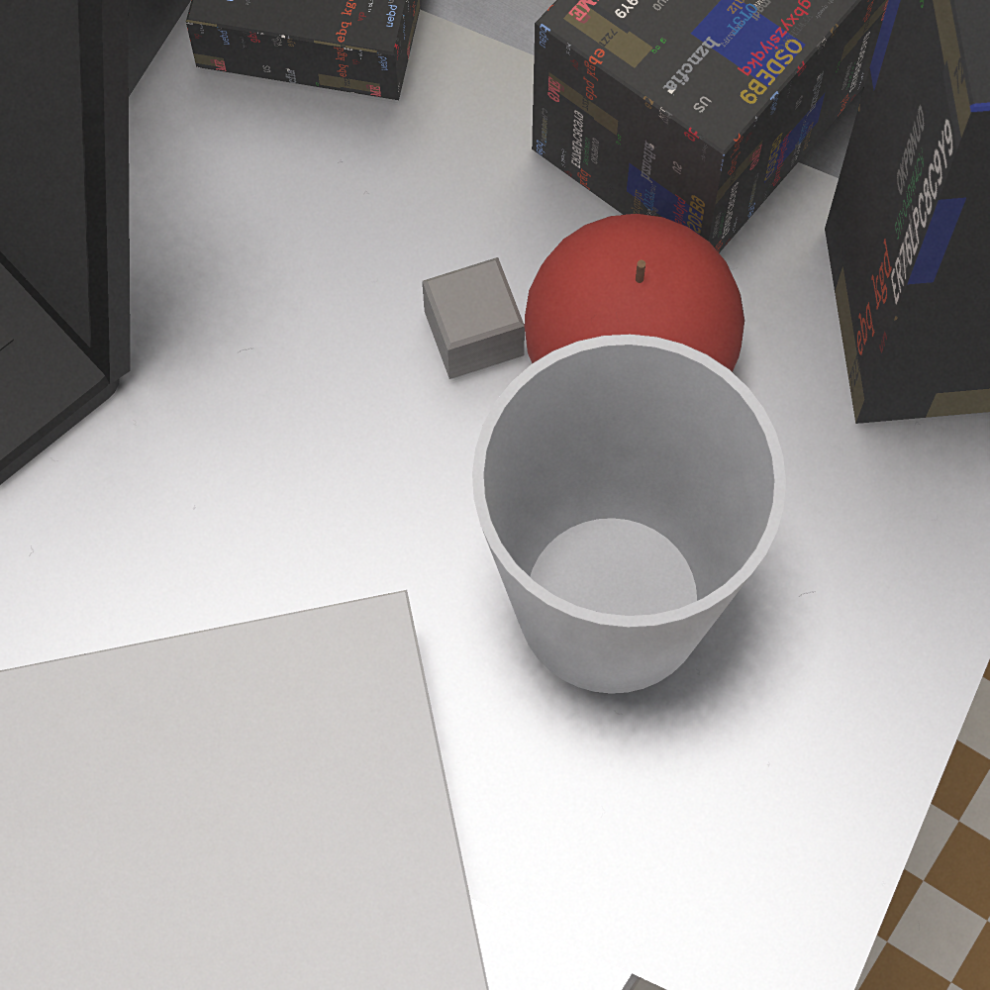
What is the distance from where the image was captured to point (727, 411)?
25.01 inches

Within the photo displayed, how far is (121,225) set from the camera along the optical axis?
65.9cm

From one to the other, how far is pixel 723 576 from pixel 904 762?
0.276ft

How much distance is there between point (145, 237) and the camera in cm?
75.9

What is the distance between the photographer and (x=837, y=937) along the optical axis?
2.225 ft

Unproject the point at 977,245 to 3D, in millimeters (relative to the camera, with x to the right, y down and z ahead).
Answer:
(129, -67, 622)

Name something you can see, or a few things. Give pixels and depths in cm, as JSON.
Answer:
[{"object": "cube", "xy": [473, 318], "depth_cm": 72.1}]

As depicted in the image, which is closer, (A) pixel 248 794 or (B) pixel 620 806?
(A) pixel 248 794

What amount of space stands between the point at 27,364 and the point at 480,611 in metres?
0.16

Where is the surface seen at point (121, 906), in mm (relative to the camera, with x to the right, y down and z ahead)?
(-102, 113, 639)

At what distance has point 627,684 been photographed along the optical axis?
2.263ft

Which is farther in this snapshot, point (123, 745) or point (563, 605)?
point (123, 745)

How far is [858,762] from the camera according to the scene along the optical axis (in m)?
0.70

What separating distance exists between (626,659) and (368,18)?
9.40 inches

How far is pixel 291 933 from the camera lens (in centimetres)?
63.7

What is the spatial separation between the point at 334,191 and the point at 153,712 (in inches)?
7.78

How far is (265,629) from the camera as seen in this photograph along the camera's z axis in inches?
26.28

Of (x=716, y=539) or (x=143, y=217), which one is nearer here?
(x=716, y=539)
